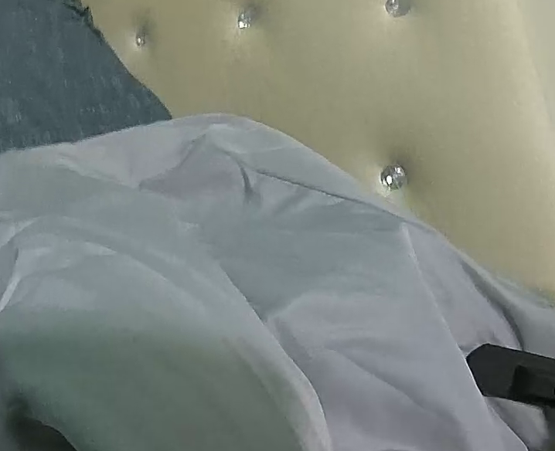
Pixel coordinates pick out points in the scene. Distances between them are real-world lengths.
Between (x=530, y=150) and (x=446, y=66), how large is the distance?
3.38 inches

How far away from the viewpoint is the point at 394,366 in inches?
5.48

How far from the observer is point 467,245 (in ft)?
1.134

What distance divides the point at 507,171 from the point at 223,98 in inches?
10.25

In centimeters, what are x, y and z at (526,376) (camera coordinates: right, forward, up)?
(9.3, 15.2, -5.1)

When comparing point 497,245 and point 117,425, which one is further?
point 497,245

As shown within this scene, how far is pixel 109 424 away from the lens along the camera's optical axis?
8.1 cm

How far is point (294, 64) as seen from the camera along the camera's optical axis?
397 millimetres

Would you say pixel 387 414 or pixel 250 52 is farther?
pixel 250 52

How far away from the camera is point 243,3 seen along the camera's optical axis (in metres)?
0.411

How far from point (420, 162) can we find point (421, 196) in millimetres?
27

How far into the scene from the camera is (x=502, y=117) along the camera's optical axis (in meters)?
0.316

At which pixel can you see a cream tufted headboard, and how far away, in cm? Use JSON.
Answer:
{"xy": [329, 49], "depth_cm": 37.7}

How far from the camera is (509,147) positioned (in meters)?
0.317

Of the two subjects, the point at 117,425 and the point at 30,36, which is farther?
the point at 30,36

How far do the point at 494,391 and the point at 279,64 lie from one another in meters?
0.332

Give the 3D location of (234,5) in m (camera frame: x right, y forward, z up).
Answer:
(-0.037, 0.417, 0.212)

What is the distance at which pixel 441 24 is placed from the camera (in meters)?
0.326
